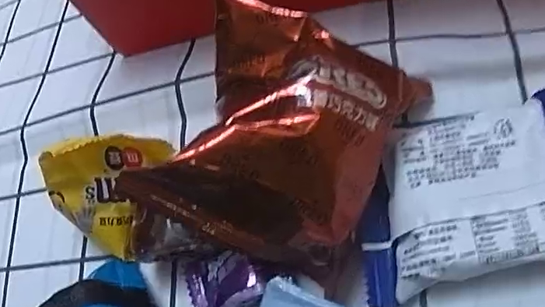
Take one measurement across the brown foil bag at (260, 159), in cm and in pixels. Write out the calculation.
Physical span ~ 7.3 cm
Endpoints: (218, 241), (327, 32)
Apparent span = sqrt((327 - 218)**2 + (241 - 32)**2) = 236 px
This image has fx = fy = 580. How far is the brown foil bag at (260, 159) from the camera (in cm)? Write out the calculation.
Distance = focal length * physical span / apparent span = 580 * 7.3 / 236 = 17.9 cm
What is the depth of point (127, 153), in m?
0.22
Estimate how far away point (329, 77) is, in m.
0.17
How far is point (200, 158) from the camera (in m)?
0.16
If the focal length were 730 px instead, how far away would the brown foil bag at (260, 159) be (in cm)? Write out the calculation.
Distance = focal length * physical span / apparent span = 730 * 7.3 / 236 = 22.6 cm
